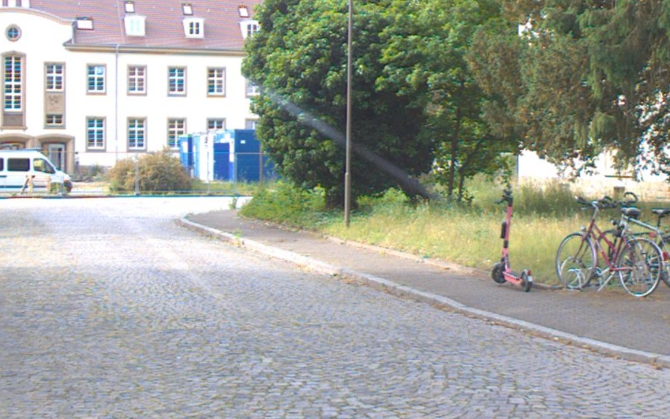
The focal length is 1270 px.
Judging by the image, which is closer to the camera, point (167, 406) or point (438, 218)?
point (167, 406)

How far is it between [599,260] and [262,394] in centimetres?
821

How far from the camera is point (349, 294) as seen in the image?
52.5 feet

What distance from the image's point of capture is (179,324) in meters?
12.5

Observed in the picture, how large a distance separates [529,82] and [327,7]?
333 inches

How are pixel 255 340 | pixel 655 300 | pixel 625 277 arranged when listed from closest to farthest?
pixel 255 340 → pixel 655 300 → pixel 625 277

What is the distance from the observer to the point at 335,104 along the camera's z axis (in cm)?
3003

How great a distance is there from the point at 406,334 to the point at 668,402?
374cm

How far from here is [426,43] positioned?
1108 inches

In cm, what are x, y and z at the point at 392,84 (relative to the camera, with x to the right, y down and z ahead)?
(134, -279, 2958)

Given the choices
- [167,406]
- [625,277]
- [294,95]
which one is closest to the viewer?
[167,406]

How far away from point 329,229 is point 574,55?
780 centimetres

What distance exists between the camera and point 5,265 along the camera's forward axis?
21140 mm

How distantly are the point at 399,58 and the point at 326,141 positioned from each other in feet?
8.80

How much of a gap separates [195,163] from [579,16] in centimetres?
5699

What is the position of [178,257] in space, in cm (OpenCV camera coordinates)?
(-260, 76, 2148)

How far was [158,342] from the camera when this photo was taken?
1120cm

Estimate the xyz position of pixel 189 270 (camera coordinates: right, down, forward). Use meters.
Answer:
(-2.14, 0.85, 19.05)

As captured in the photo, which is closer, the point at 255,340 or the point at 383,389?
the point at 383,389

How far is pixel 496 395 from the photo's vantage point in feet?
28.0

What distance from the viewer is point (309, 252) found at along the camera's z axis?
22796 mm

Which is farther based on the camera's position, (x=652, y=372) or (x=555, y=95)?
(x=555, y=95)

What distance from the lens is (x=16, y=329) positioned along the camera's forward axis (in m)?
12.5
